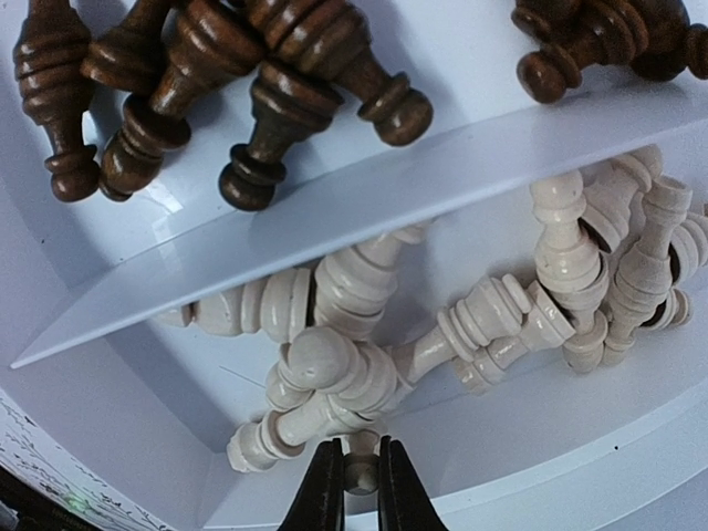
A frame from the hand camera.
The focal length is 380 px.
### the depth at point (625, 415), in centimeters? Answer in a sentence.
From the viewpoint of this photo, point (625, 415) is 8.0 cm away.

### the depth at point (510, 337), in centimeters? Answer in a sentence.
From the viewpoint of this photo, point (510, 337) is 8.3 cm away.

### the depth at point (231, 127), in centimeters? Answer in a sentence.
From the viewpoint of this photo, point (231, 127) is 6.9 cm away.

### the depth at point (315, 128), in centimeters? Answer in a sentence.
From the viewpoint of this photo, point (315, 128) is 6.0 cm away.

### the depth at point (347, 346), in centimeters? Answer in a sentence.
From the viewpoint of this photo, point (347, 346) is 7.0 cm away.

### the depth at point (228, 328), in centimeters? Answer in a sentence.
From the viewpoint of this photo, point (228, 328) is 7.5 cm away.

